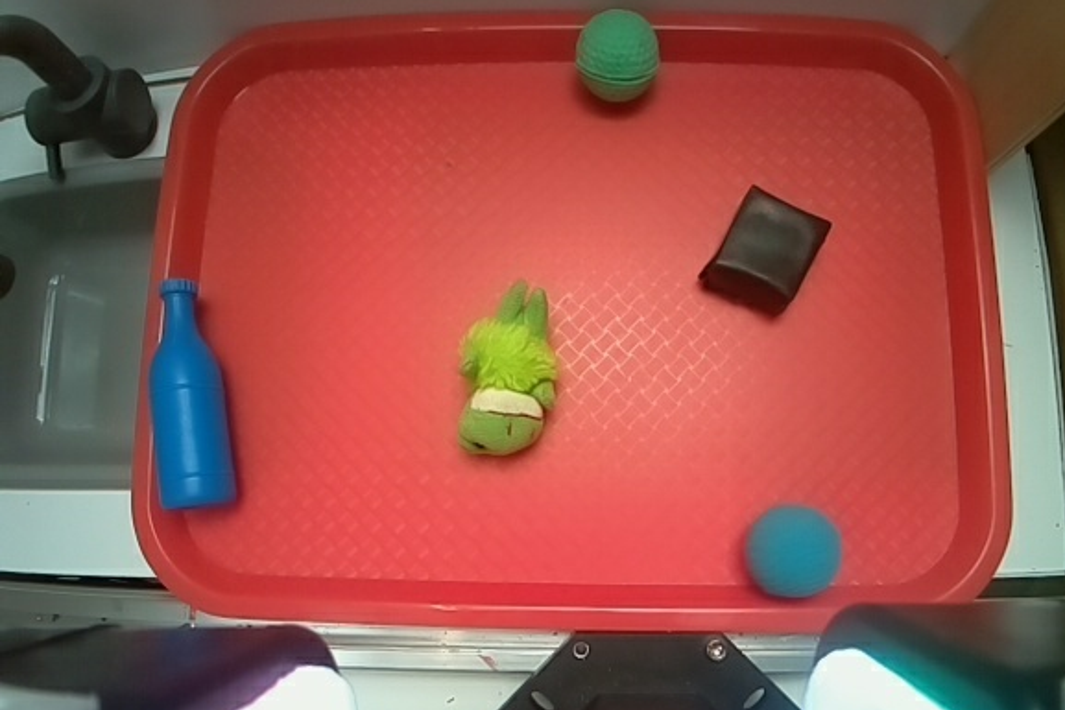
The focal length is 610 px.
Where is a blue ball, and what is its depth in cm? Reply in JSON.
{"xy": [794, 552], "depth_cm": 25.1}
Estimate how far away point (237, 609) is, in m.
0.270
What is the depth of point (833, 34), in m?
0.284
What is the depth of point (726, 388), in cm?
28.6
